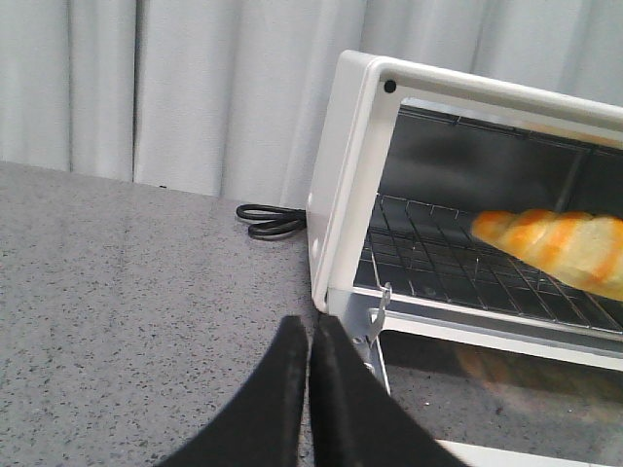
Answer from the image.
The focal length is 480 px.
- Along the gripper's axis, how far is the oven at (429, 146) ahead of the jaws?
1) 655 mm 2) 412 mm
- 2) 412 mm
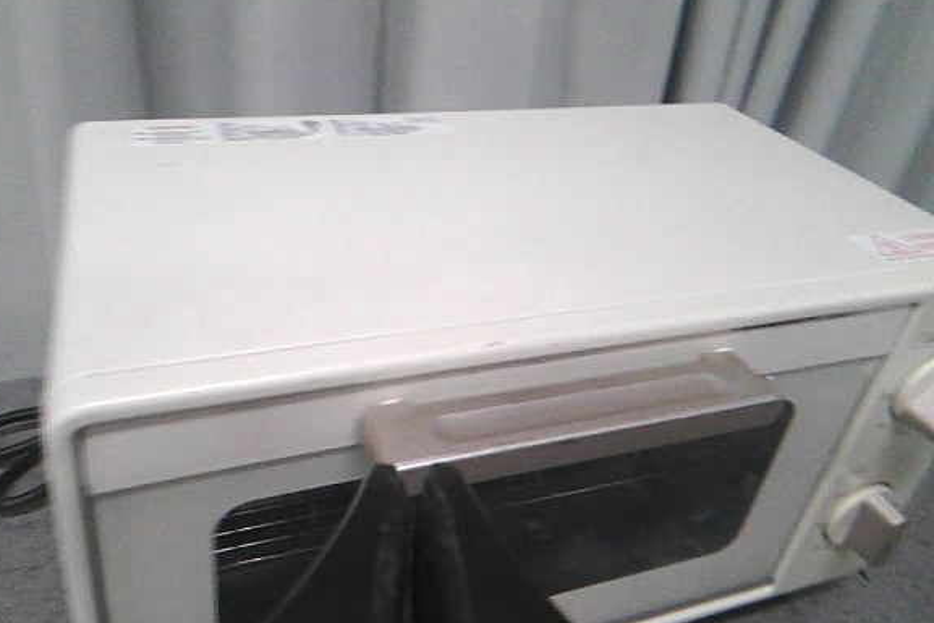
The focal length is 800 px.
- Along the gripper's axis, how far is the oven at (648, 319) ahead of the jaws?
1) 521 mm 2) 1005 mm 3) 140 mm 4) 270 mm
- 3) 140 mm
